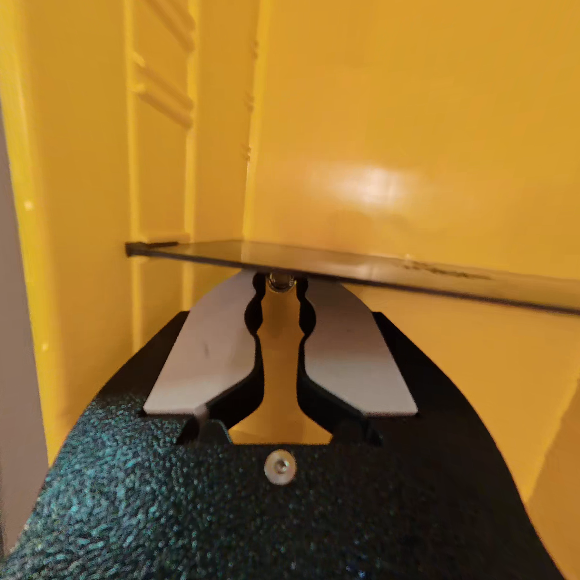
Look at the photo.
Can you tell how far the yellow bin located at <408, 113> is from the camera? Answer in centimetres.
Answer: About 12.2 centimetres.
